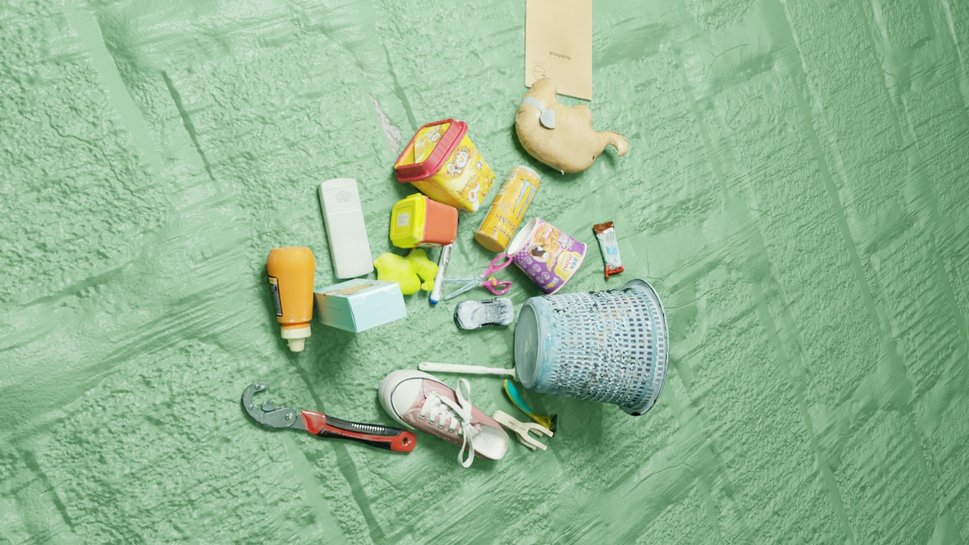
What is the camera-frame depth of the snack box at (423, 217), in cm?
107.3
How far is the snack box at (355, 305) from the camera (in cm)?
96.6
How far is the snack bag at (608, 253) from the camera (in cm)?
128.0
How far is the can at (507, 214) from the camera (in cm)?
116.3
